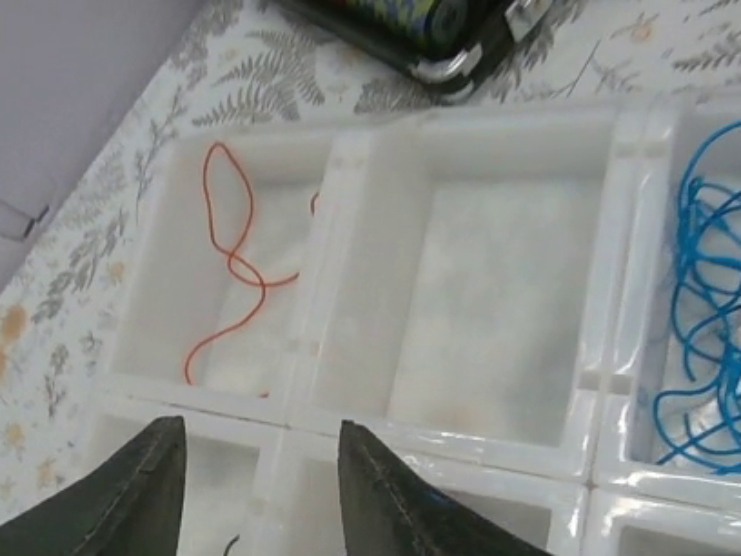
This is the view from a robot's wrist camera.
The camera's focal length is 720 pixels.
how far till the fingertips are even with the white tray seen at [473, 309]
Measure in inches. 6 in along the approach axis.
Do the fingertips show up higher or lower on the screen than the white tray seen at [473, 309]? In the image, the fingertips appear lower than the white tray seen at [473, 309].
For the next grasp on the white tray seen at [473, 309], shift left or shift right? My answer: right.
